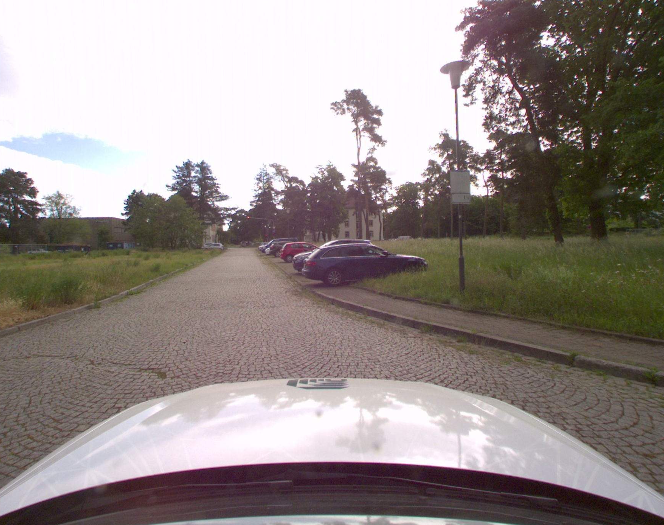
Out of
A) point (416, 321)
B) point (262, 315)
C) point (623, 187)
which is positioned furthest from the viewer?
point (623, 187)

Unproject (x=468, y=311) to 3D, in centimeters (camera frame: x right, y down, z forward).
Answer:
(271, 96, 769)

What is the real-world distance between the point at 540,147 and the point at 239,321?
3167 cm

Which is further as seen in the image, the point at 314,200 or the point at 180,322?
the point at 314,200

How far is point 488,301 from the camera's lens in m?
7.62

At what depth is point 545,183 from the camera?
27854mm

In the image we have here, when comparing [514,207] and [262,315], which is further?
[514,207]

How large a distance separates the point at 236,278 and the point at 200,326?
9458 millimetres

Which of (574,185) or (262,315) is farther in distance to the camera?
(574,185)

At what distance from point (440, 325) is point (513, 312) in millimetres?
1540

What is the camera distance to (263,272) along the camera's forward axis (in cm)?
1961

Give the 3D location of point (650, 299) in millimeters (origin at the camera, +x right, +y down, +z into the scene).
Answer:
(5023, 558, 6199)

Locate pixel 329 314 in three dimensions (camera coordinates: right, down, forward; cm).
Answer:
(-9, 110, 805)

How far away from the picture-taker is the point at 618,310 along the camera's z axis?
247 inches

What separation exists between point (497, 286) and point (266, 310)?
507cm

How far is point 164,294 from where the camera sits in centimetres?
1202

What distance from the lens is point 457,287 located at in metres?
8.86

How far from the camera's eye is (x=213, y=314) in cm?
811

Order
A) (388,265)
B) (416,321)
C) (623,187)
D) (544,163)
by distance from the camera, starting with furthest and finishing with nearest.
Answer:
(623,187) → (544,163) → (388,265) → (416,321)

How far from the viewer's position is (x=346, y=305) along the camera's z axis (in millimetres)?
9224

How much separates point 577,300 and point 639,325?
44.3 inches

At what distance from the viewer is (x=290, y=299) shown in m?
10.3

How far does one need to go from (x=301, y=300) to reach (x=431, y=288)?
3.40 meters
